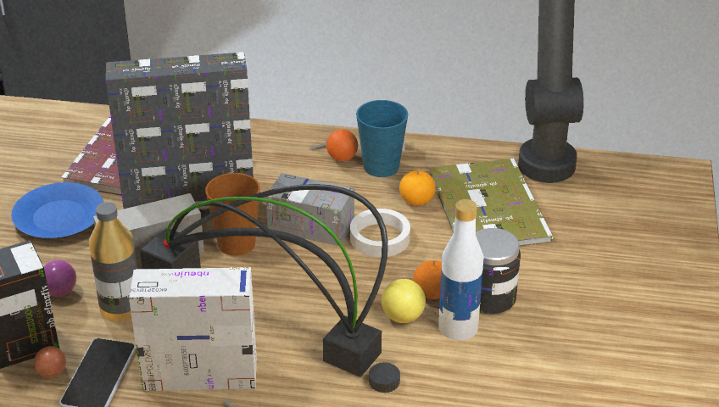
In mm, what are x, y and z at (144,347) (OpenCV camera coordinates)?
(-299, 200, 1780)

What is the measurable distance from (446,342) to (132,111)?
607 mm

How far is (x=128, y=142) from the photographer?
2040 millimetres

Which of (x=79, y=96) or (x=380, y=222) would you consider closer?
(x=380, y=222)

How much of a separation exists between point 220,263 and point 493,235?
447mm

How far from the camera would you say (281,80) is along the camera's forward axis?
13.542 feet

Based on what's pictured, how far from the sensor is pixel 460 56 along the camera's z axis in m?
4.249

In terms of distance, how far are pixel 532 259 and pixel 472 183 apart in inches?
8.20

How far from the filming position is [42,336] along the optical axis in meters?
1.870

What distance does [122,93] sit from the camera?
198.4cm

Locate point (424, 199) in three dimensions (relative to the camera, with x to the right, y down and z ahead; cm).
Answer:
(10.9, -0.6, 215.5)

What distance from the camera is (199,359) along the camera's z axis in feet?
5.899

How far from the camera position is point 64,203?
2180 millimetres

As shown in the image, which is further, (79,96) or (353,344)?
(79,96)

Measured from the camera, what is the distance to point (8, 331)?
1.836 meters

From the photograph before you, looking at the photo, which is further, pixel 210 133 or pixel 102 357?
pixel 210 133

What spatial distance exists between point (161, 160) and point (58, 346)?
354mm
